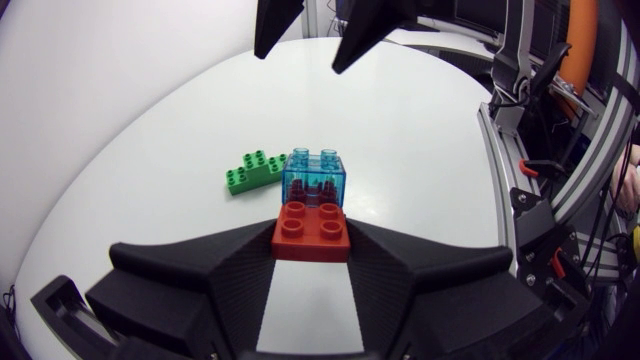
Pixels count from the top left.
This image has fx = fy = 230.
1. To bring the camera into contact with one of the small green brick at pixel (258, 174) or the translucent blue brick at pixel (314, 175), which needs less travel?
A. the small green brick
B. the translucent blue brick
B
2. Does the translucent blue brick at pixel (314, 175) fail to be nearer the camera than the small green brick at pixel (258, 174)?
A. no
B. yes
A
